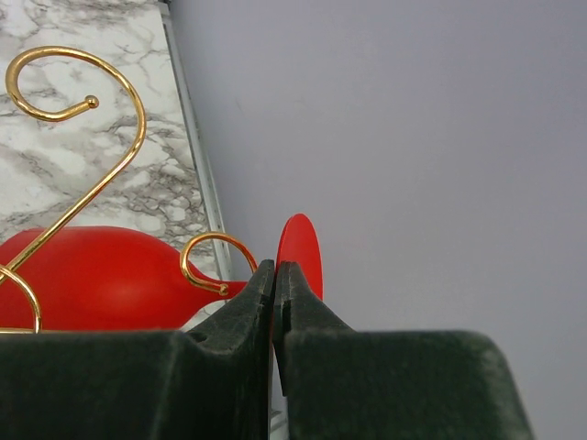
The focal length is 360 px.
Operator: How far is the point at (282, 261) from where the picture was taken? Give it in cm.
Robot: ~13.9 centimeters
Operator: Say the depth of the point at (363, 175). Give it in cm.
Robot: ~40.2 centimeters
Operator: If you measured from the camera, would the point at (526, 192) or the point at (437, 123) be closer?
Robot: the point at (526, 192)
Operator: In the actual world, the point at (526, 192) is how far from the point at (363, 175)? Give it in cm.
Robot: ~16.1 centimeters
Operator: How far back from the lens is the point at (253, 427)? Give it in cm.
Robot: ~7.1 centimeters
